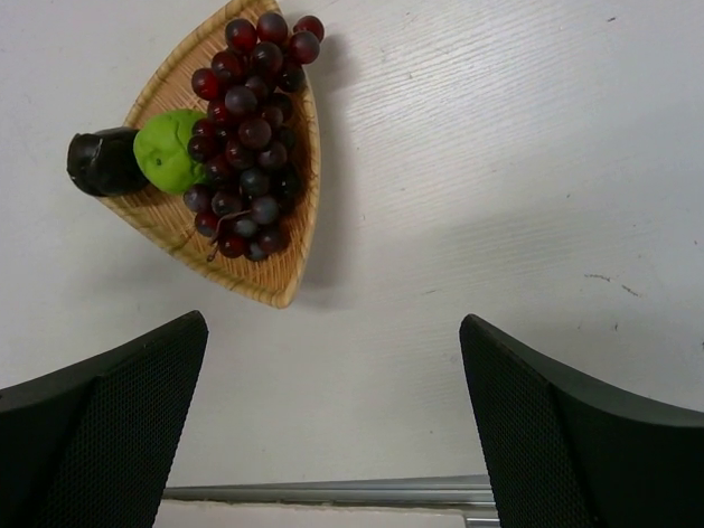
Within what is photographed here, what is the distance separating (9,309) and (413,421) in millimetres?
498

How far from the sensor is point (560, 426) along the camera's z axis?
0.080 meters

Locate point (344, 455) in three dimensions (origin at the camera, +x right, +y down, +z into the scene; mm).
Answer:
(-7, 173, 390)

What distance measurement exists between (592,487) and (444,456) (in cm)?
31.3

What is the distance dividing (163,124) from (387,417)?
288mm

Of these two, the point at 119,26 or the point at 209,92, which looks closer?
the point at 209,92

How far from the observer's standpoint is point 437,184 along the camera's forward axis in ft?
1.049

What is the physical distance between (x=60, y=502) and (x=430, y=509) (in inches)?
13.93

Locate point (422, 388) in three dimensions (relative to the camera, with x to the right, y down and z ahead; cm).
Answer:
(5.7, 10.1, 35.2)

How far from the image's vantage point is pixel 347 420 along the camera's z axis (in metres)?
0.382

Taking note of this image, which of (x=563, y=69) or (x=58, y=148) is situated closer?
(x=563, y=69)

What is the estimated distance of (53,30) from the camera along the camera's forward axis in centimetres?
41.9

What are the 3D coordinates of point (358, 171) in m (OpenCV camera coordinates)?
(0.005, -0.071, 0.338)

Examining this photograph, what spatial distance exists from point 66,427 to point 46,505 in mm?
12

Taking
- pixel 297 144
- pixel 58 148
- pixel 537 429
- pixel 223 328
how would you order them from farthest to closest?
pixel 58 148 > pixel 223 328 > pixel 297 144 > pixel 537 429

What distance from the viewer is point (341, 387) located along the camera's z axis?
14.86 inches

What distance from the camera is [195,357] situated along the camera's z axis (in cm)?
14.0

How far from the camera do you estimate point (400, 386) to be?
0.358 meters

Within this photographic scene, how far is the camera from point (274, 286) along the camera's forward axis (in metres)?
0.322

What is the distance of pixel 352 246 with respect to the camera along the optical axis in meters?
0.351

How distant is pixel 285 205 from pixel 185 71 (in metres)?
0.143

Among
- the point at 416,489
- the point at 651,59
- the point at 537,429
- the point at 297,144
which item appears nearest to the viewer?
the point at 537,429

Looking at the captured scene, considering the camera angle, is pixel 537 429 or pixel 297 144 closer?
pixel 537 429
